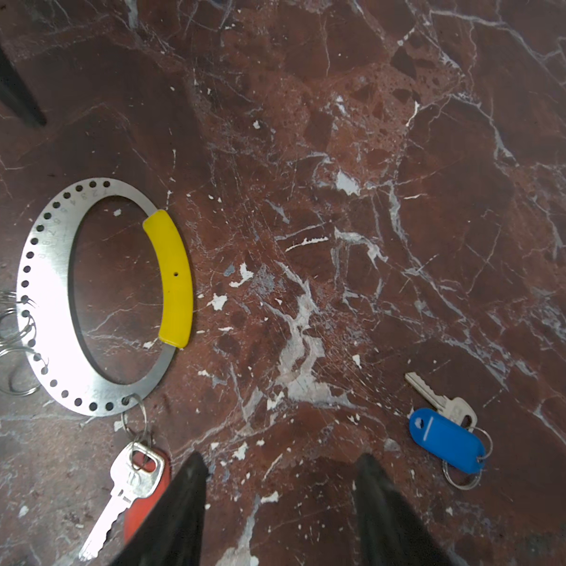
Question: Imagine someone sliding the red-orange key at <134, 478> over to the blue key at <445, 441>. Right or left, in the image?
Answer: right

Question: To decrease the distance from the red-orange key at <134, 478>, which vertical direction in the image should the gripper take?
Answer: down

